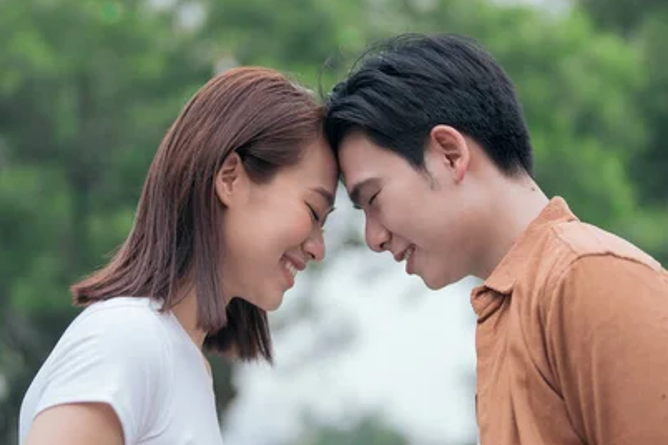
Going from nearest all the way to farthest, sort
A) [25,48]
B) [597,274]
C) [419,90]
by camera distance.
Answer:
[597,274], [419,90], [25,48]

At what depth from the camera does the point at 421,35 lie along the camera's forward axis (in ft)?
8.62

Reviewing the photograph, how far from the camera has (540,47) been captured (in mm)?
15968

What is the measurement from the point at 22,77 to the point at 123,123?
4.27 ft

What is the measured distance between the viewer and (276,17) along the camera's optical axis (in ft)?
51.3

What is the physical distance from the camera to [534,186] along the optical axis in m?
2.55

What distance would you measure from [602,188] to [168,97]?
5.28 metres

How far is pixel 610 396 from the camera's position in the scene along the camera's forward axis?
6.63 ft

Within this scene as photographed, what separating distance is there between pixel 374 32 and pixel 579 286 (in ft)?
44.5

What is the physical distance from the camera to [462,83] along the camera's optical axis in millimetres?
2516

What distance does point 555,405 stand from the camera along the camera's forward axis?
2106mm

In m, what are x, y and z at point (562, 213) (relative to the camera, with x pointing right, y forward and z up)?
(0.42, 2.42, 0.02)

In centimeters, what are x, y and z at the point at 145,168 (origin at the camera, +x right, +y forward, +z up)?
(-217, 1541, 62)

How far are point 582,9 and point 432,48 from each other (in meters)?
18.3

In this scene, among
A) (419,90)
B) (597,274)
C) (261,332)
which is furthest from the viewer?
(261,332)

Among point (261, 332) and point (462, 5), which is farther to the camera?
point (462, 5)

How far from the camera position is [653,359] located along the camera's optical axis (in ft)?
6.61

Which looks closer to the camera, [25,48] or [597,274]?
[597,274]

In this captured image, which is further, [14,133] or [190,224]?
[14,133]

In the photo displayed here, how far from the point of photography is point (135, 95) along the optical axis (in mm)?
15899

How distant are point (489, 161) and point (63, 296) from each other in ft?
40.5

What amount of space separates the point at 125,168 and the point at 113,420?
13.3m

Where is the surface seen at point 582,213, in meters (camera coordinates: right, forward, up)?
(2.91, 15.59, 0.11)
